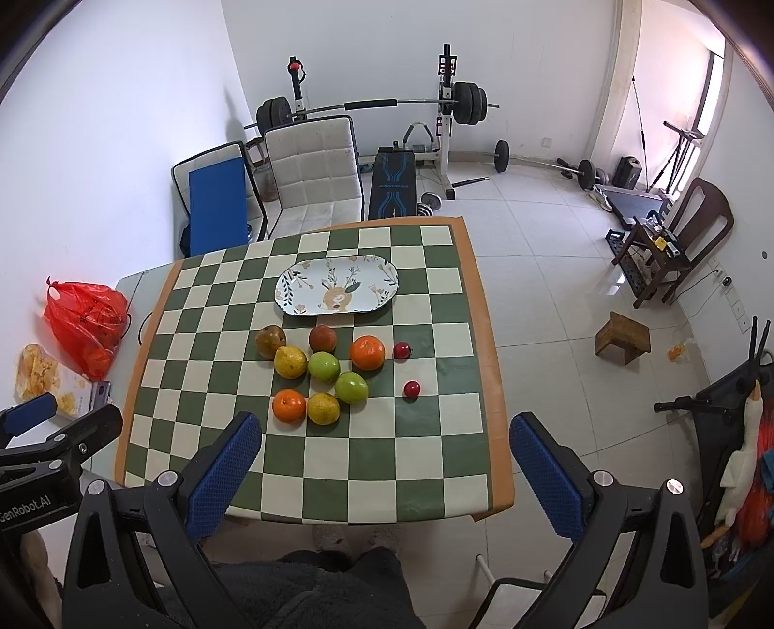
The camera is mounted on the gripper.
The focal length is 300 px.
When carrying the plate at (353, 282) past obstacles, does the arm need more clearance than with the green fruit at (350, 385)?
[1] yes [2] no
[1] yes

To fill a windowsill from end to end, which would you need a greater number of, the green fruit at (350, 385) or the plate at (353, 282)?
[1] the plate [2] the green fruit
[2] the green fruit

